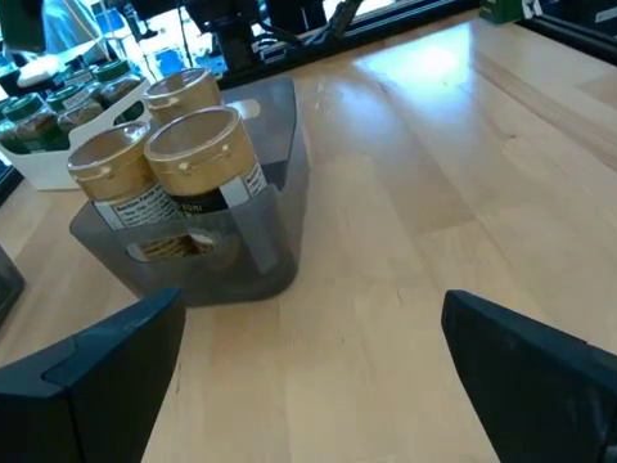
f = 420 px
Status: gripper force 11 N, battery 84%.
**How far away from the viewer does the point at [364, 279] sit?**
0.266 m

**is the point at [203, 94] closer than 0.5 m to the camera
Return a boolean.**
true

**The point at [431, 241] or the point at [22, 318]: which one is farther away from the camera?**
the point at [22, 318]

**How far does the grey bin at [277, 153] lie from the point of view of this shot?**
0.340 m

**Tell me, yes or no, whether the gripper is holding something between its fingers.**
No

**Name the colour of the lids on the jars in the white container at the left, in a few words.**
green

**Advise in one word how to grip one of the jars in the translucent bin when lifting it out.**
Gently

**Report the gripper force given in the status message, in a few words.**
11 N

